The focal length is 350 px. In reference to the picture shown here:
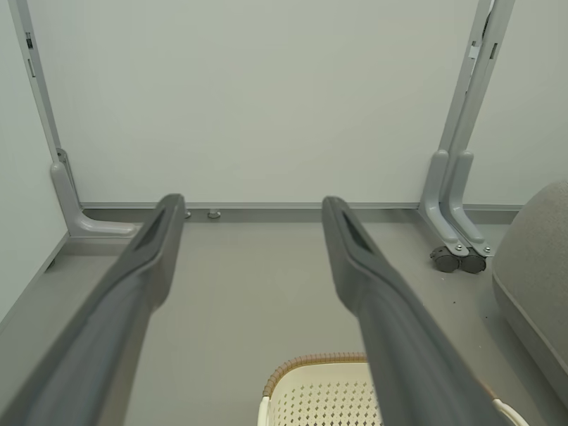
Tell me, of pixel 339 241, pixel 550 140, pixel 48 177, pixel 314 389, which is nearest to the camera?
pixel 339 241

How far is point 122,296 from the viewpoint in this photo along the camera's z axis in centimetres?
7.0

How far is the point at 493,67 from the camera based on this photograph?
811mm

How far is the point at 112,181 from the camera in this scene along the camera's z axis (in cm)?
84.4

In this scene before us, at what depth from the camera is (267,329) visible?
2.309ft

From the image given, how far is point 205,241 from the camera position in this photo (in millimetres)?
906

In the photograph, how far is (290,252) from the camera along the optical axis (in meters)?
0.90

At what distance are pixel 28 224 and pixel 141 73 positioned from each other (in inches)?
15.41

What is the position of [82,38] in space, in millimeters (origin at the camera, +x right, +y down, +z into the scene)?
(-421, -367, 651)

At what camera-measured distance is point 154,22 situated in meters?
0.66

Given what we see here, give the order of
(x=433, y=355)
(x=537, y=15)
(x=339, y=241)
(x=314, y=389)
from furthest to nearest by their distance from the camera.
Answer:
(x=537, y=15) > (x=314, y=389) > (x=339, y=241) > (x=433, y=355)

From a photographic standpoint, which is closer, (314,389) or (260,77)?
(314,389)

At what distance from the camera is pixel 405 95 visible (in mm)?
827

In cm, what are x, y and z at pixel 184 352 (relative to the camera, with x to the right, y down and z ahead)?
(-18.5, 26.2, 64.5)

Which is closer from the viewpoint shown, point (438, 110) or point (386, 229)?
point (438, 110)

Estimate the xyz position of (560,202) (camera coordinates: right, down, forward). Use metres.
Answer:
(0.441, -0.018, 0.590)

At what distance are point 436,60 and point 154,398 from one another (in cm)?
88.8

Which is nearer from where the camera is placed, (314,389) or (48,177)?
(314,389)

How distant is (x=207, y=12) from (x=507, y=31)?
25.69 inches

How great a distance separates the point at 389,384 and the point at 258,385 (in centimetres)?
60.2

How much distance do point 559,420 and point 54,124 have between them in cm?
112.5

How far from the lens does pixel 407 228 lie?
1.01 meters
